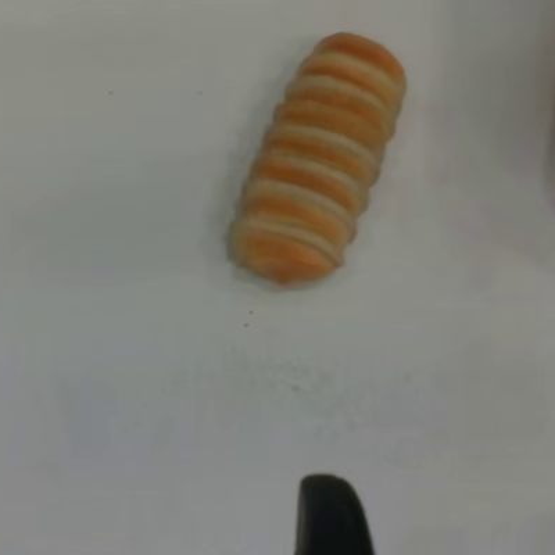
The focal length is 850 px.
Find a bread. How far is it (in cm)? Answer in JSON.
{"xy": [317, 154], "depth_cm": 44.7}
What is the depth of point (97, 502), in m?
0.427
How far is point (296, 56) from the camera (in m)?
0.508
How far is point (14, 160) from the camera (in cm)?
47.6
